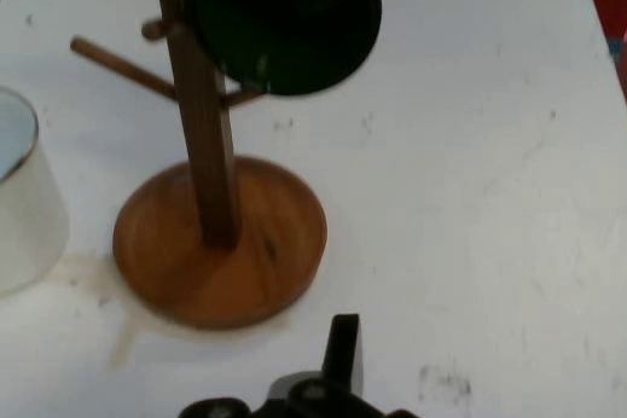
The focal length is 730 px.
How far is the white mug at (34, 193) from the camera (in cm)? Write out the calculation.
True span ≈ 11.9 cm
Edges: (34, 110), (34, 282)
Span in pixels = 282 - 110 = 172 px
Depth = focal length · true span / span in pixels = 730 · 11.9 / 172 = 50.5 cm
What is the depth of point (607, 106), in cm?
66.6
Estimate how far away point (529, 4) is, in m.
0.771
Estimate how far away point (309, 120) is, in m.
0.635
